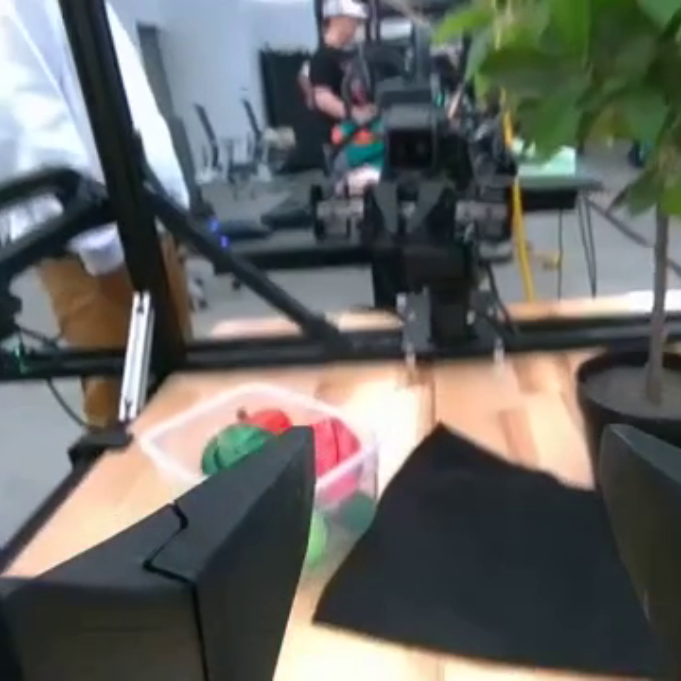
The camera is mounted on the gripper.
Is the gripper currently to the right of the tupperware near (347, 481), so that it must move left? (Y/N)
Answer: Y
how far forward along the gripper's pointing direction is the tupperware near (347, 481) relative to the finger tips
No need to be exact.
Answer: 27 cm
